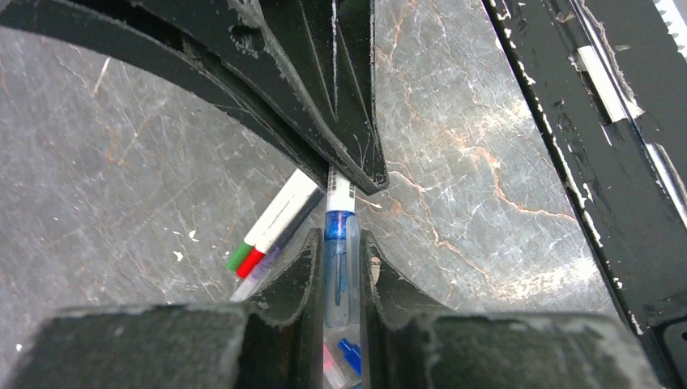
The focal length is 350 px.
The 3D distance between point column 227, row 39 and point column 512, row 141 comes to 270 millimeters.
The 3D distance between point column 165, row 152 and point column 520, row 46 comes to 352 millimeters.
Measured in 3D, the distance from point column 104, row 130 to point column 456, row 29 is 373 millimeters.
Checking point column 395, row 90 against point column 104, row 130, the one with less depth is point column 395, row 90.
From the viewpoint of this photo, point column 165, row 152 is 356 millimeters away.
